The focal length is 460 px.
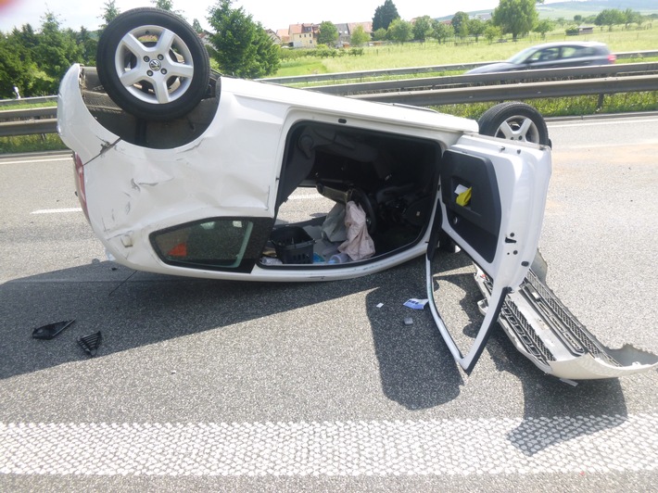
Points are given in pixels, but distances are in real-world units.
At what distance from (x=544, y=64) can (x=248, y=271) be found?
12824 mm

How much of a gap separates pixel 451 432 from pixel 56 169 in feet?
26.5

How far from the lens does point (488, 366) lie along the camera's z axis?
2.62 metres

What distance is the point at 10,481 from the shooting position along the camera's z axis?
6.70 ft

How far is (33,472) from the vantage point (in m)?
2.09

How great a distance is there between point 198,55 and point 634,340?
10.4 ft

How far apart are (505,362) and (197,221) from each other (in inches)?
81.9

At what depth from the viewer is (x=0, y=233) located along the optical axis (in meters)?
5.09

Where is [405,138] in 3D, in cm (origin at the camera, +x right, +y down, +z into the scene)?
(56, -79, 337)

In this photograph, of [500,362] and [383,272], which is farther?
[383,272]

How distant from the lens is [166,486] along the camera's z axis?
197 cm

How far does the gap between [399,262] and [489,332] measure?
4.61 feet

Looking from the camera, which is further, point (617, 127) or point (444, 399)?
point (617, 127)

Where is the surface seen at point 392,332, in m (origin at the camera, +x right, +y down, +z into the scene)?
(0.41, 0.56, 2.98)

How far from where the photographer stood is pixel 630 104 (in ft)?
32.3

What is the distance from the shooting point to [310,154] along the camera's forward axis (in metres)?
3.45

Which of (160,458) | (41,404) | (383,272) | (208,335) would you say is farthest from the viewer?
(383,272)

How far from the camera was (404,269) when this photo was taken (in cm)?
379

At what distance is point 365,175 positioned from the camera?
4.53 metres

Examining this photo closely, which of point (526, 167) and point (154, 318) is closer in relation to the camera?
point (526, 167)

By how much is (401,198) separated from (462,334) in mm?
1557

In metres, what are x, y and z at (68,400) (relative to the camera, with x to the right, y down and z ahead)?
(-1.43, 0.85, 2.52)

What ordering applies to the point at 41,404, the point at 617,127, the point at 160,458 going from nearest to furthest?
the point at 160,458, the point at 41,404, the point at 617,127
